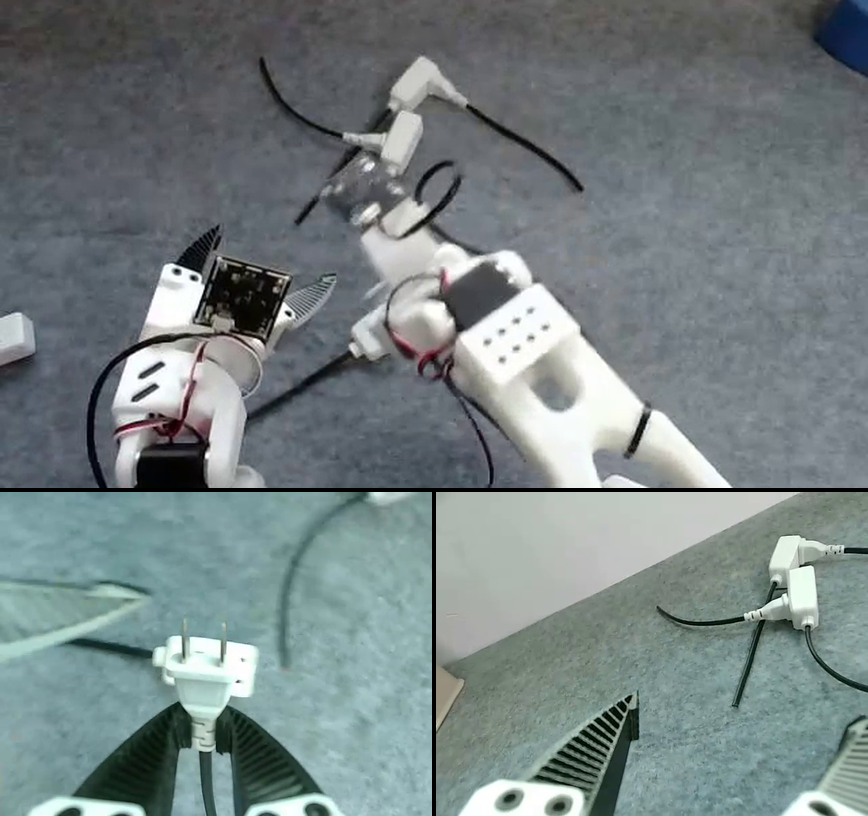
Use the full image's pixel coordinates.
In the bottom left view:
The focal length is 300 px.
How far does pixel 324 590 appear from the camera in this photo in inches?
7.13

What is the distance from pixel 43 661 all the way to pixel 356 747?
0.195 m

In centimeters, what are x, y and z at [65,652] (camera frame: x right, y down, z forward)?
(-9.3, -0.1, 17.9)

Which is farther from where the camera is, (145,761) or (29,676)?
(29,676)

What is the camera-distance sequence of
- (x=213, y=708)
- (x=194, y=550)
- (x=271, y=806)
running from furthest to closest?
(x=194, y=550) → (x=213, y=708) → (x=271, y=806)

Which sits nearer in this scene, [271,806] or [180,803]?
[271,806]

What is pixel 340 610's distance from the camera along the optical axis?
183 mm

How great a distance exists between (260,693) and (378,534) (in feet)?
0.385

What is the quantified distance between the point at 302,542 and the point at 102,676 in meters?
0.141

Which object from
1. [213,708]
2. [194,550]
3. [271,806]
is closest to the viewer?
[271,806]

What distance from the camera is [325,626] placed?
0.183 metres

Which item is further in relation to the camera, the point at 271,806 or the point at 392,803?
the point at 392,803

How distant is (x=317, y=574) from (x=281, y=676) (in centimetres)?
6.5

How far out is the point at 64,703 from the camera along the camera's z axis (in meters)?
0.181

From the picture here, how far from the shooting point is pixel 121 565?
175mm

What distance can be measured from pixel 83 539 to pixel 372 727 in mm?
204

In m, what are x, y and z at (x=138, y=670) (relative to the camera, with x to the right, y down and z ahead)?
(-0.051, 0.010, 0.181)

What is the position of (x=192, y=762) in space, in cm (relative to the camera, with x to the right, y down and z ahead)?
(-2.0, 6.7, 18.7)

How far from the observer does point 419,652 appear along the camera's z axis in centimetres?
18.7

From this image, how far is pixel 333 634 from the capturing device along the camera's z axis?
0.184m

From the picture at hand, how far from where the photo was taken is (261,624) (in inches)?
7.15

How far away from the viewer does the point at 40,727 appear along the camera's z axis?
0.181 m

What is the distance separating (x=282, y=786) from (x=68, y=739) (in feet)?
0.486
